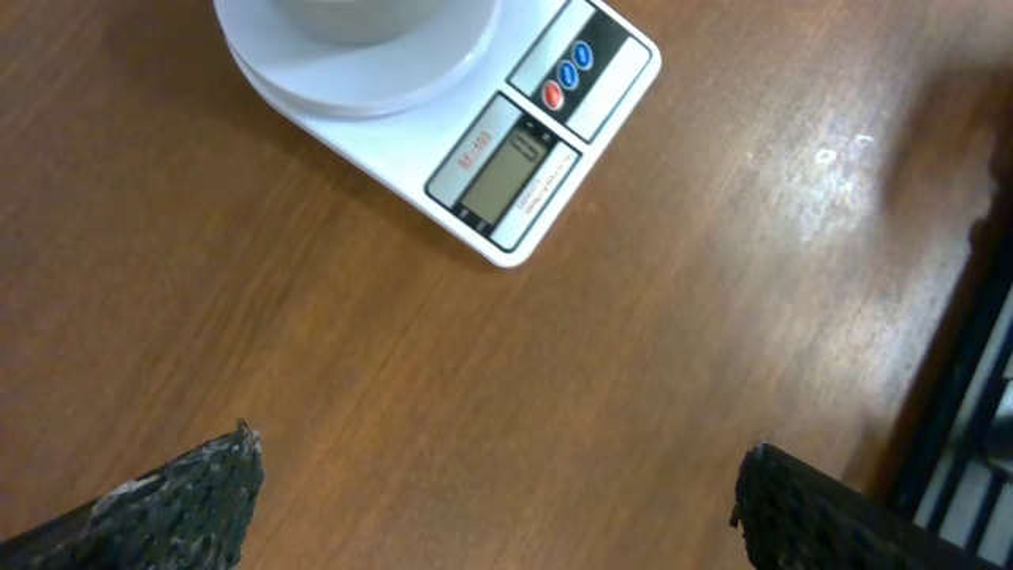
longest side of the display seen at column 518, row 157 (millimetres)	50
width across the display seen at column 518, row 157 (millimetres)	19
